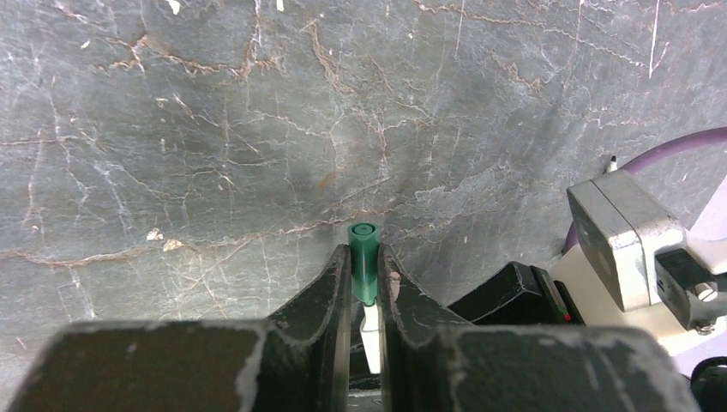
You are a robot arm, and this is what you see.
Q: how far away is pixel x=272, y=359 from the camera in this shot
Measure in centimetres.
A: 3.9 cm
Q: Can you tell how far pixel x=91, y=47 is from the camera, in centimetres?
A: 9.9 cm
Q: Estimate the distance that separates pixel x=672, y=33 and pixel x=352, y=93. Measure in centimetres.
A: 25.6 cm
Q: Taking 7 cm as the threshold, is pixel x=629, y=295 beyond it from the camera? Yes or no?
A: Yes
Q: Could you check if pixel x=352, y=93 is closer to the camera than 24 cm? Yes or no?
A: Yes
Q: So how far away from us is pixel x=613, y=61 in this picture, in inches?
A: 9.2 in
